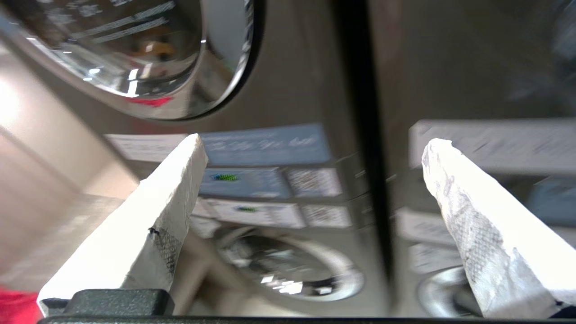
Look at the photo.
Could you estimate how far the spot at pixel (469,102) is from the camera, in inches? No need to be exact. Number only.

15

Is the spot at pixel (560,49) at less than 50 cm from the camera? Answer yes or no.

Yes.

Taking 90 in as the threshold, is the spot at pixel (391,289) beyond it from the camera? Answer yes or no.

No.

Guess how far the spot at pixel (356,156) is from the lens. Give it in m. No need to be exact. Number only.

0.57

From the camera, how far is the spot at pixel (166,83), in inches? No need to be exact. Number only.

23

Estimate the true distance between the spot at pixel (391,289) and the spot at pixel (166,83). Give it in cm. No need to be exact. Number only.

92

